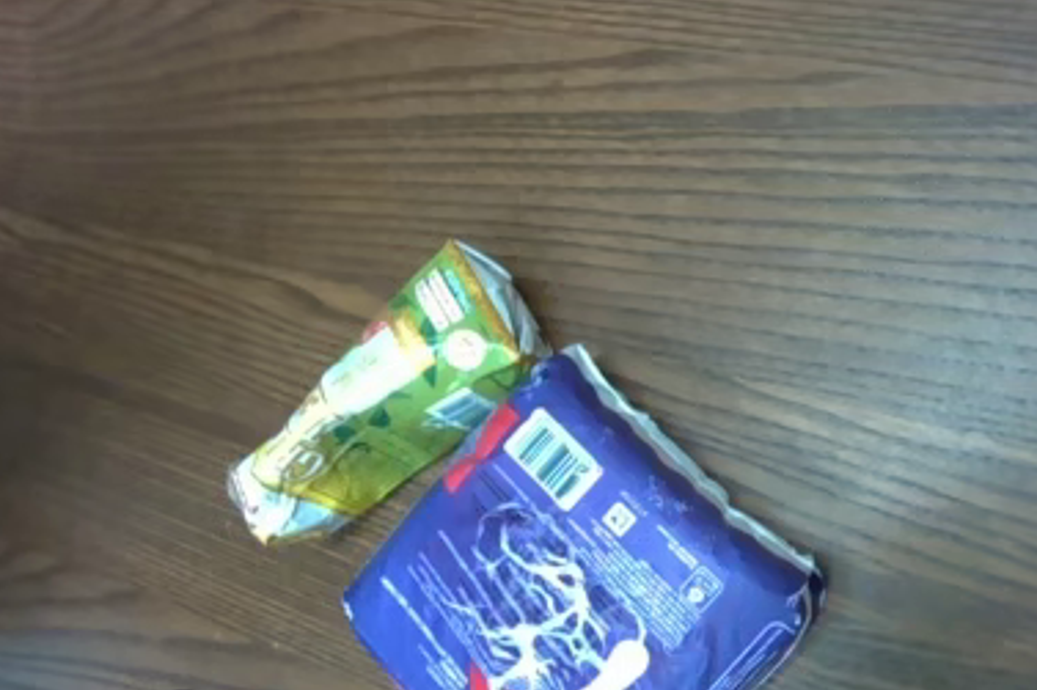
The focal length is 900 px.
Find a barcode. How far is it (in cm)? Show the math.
Pixel: (546, 449)
Opposite edges: (519, 426), (584, 490)
Apparent size = √((584 − 519)² + (490 − 426)²) = 91 px
Real size ≈ 3.0 cm
Depth = focal length × real size ÷ apparent size = 900 × 3.0 ÷ 91 = 29.7 cm
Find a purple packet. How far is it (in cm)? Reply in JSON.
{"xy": [581, 603], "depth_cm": 28.5}
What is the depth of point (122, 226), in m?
0.440
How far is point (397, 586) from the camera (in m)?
0.305
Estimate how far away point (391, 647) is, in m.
0.303
